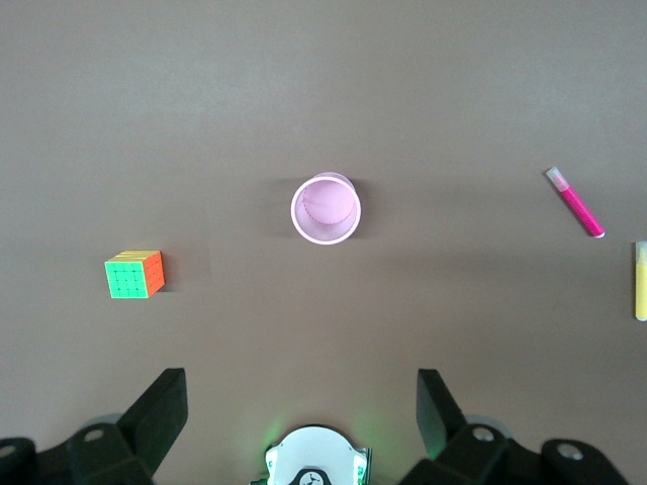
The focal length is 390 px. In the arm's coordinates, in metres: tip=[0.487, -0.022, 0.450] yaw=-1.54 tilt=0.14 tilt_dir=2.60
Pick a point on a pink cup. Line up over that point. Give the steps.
Pink cup: at (327, 209)
Spot straight below the gripper: (339, 236)
Offset right in the picture ≈ -0.023 m
Offset up in the picture ≈ 0.026 m
Picture right, in the arm's axes = (cos(yaw), sin(yaw)) = (cos(-1.54), sin(-1.54)) = (0.031, -1.000)
Picture up, in the arm's axes = (-sin(yaw), cos(yaw)) = (1.000, 0.031)
Move = offset right × picture right + offset up × picture up = -0.023 × (0.031, -1.000) + 0.026 × (1.000, 0.031) = (0.025, 0.024) m
Target = tip + move = (0.487, -0.022) + (0.025, 0.024) = (0.512, 0.002) m
Distance to move = √(0.025² + 0.024²) = 0.035 m
Lined up before the move (within 0.02 m)? 0.035 ≥ 0.02, so no
